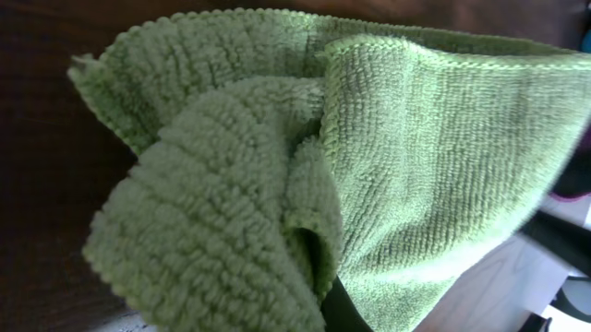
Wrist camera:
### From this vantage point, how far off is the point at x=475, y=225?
From where the picture was taken, the point at x=475, y=225 is about 105 millimeters away.

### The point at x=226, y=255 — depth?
Relative to the camera, the point at x=226, y=255 sits at a depth of 55 millimeters.

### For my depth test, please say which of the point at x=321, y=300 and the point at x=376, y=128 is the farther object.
For the point at x=321, y=300 versus the point at x=376, y=128, the deeper object is the point at x=376, y=128.

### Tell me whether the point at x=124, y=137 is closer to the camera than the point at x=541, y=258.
Yes.

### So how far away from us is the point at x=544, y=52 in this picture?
Looking through the camera, the point at x=544, y=52 is about 106 millimeters away.

